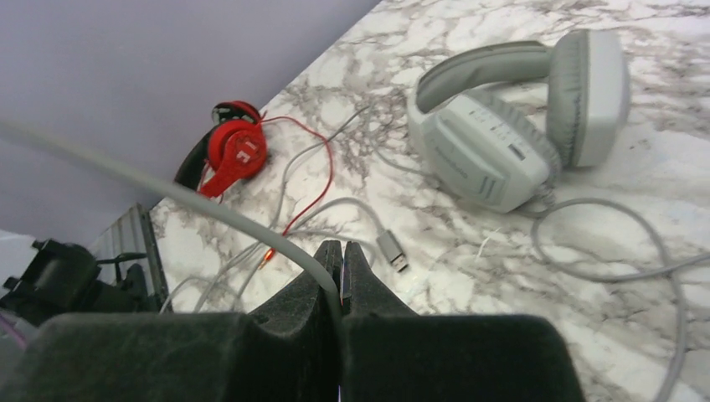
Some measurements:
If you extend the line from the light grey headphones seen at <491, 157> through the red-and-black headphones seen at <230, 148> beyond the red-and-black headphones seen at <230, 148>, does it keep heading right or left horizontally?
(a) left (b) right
(a) left
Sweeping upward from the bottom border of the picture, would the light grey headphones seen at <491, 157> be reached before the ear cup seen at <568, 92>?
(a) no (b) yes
(b) yes
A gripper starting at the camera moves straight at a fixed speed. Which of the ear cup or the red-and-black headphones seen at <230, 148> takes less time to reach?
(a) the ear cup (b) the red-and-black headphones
(a) the ear cup
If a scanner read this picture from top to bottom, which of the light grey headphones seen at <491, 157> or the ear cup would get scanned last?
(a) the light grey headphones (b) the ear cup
(a) the light grey headphones
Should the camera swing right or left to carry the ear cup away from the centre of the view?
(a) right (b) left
(b) left
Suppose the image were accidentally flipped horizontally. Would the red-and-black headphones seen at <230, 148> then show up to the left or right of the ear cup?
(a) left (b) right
(b) right
